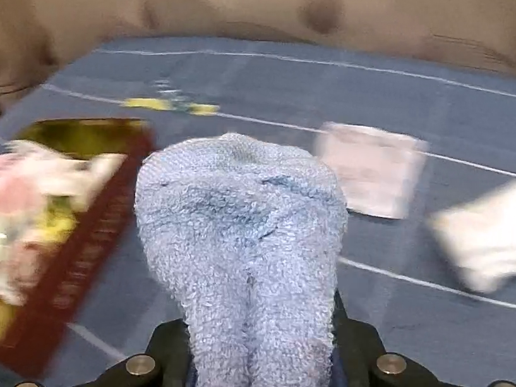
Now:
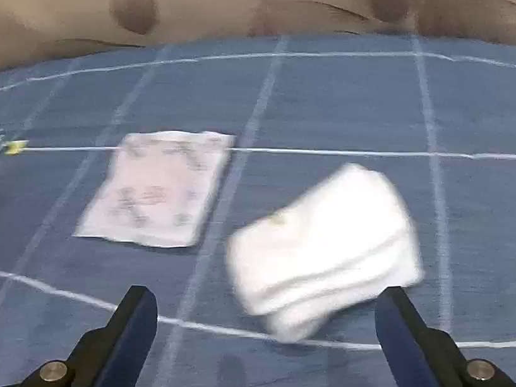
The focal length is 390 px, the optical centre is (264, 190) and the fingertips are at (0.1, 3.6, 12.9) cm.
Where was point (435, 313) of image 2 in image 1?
out of view
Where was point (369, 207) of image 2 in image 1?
out of view
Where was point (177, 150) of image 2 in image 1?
[377, 144]
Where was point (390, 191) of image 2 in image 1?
out of view
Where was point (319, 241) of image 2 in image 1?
[502, 227]
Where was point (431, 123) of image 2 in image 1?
out of view
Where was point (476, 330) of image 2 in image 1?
out of view
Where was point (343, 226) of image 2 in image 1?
out of view
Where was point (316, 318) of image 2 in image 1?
[498, 277]
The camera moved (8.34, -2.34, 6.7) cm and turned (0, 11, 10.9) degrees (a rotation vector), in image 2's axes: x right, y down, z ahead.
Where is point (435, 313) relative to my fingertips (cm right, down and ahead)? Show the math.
Match in image 1: out of view, so can't triangulate
Estimated depth ≈ 16.0 cm
Right of the camera ≈ 7.8 cm
Down from the camera ≈ 5.6 cm
Offset = (right, down, depth) − fingertips = (7.8, 5.6, 16.0) − (0.1, 3.6, 12.9) = (7.7, 2.0, 3.1) cm
Between the fingers? no
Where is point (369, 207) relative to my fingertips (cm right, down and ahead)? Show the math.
Match in image 1: out of view, so can't triangulate
Estimated depth ≈ 16.5 cm
Right of the camera = (x − centre x) × depth / focal length = (369 − 264) × 16.5 / 390 = 4.4 cm
Down from the camera = (y − centre y) × depth / focal length = (207 − 190) × 16.5 / 390 = 0.7 cm
Offset = (right, down, depth) − fingertips = (4.4, 0.7, 16.5) − (0.1, 3.6, 12.9) = (4.3, -2.9, 3.6) cm
Between the fingers? no
